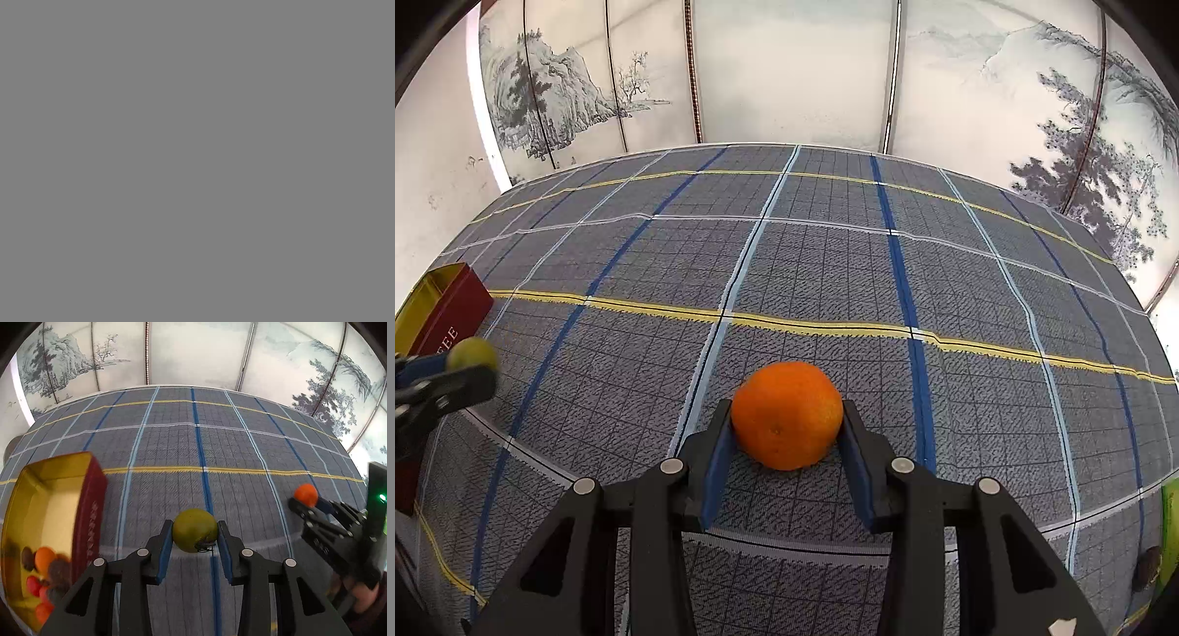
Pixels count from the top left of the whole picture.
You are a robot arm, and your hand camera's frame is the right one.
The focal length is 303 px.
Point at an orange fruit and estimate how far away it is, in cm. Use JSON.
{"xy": [788, 416], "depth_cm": 9.7}
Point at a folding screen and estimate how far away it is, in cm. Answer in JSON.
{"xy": [788, 74], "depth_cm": 51.5}
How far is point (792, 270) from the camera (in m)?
0.190
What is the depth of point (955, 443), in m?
0.116
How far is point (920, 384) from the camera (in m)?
0.136
